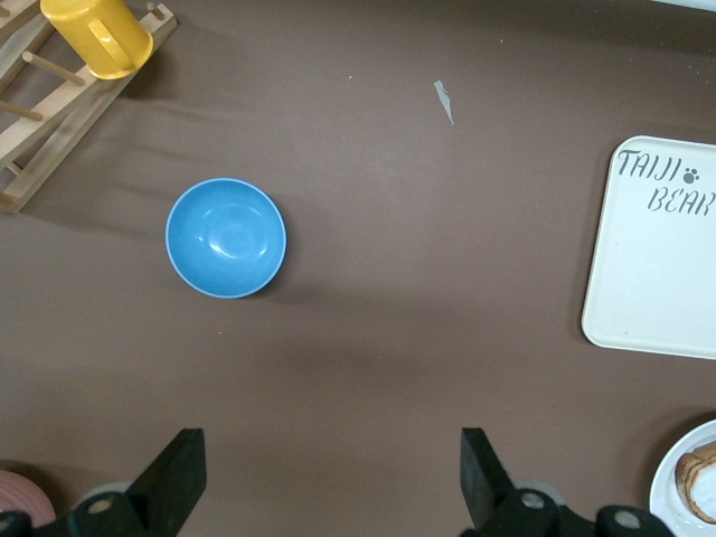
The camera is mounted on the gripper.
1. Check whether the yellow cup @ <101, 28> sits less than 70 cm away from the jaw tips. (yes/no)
Yes.
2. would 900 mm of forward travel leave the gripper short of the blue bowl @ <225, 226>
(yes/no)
No.
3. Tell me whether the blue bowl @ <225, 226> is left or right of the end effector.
Left.
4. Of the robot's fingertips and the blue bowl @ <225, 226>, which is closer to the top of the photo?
The blue bowl @ <225, 226>.
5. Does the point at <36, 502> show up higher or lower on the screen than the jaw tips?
Lower.
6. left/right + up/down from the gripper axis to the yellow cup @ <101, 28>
Left: 23.6 cm / up: 27.1 cm.
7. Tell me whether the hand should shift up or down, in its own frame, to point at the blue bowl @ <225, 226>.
Up.
